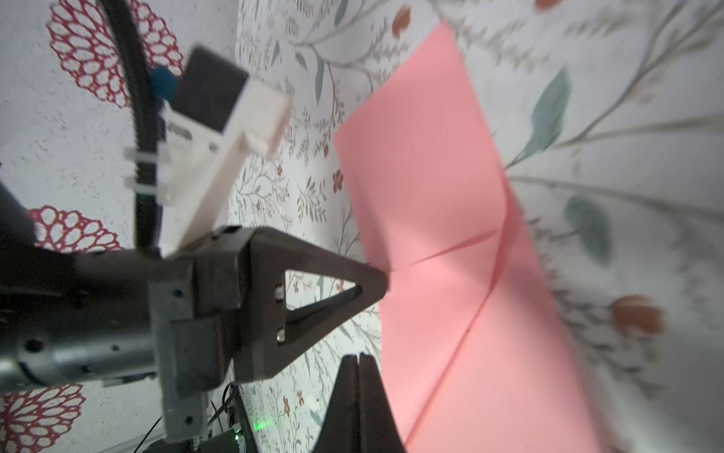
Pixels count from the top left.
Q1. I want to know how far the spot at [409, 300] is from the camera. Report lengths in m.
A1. about 0.152 m

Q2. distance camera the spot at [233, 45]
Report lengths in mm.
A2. about 523 mm

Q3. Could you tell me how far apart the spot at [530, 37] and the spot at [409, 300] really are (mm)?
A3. about 125 mm

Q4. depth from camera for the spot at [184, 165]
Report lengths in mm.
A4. about 115 mm

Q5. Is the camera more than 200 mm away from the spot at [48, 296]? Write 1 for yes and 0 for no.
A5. 0

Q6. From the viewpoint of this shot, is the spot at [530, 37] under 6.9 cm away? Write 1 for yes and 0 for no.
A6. 0

